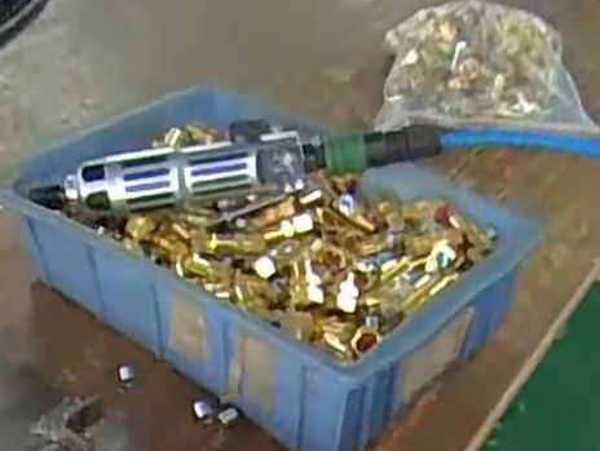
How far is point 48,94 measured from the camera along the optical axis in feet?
2.812

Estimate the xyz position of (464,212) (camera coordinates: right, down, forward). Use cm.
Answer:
(10.5, -0.8, 61.2)

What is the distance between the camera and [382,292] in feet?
1.815

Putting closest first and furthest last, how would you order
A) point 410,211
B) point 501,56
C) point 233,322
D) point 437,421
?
point 233,322 → point 437,421 → point 410,211 → point 501,56

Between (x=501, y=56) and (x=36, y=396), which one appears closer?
(x=36, y=396)

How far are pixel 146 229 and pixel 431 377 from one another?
206 mm

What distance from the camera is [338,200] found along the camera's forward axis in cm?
64.1

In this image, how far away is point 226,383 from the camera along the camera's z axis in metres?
0.537

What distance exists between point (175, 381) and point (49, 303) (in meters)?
0.119

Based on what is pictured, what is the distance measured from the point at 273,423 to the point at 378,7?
27.44 inches

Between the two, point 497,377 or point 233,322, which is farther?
point 497,377

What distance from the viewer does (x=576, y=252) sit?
0.729 m

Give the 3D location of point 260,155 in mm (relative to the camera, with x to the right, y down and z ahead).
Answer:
(-25, -44, 598)

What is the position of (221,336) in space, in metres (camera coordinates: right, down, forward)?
(-0.043, 0.062, 0.514)

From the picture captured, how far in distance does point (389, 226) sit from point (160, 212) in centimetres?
15.0

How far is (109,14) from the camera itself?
1341mm

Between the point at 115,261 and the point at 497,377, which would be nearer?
the point at 115,261

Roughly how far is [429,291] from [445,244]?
4.7 cm

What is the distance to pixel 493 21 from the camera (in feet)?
3.083

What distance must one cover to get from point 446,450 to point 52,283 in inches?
11.08

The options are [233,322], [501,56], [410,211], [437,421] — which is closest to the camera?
[233,322]

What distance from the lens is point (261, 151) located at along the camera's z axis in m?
0.596

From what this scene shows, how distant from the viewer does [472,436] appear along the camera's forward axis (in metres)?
0.557
